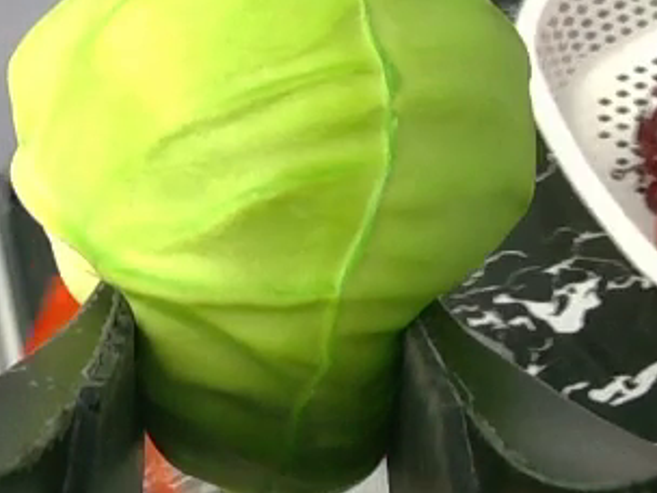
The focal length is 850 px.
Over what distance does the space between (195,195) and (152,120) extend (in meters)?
0.012

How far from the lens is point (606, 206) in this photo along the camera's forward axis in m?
0.420

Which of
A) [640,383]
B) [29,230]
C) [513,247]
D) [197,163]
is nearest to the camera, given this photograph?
[197,163]

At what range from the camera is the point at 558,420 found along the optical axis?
0.082 metres

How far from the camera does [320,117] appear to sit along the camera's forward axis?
10.4cm

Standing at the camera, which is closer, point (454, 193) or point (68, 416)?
point (68, 416)

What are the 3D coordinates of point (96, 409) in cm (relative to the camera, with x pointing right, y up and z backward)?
(-2.4, -1.7, -8.7)

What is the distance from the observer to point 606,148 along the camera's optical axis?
0.521 meters

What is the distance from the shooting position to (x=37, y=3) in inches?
21.65

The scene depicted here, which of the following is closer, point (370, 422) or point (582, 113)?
point (370, 422)

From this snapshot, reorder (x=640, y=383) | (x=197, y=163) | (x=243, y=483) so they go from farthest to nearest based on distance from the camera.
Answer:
1. (x=640, y=383)
2. (x=243, y=483)
3. (x=197, y=163)

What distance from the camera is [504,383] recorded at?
9.3 centimetres

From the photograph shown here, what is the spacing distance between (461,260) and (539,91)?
360 mm

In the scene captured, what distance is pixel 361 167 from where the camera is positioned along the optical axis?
10.5 centimetres

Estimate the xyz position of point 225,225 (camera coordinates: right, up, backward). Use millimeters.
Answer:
(-13, 3, -104)

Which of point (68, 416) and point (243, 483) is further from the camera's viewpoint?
point (243, 483)

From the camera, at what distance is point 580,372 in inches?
18.87

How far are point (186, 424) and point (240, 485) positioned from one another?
0.014 m

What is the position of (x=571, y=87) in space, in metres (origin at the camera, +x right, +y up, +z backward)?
(0.153, 0.101, -0.536)

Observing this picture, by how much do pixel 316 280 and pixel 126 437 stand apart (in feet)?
0.098

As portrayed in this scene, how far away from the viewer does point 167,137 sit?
0.350ft

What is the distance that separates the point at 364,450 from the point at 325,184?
0.044 m

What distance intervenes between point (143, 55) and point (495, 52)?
4.9 centimetres
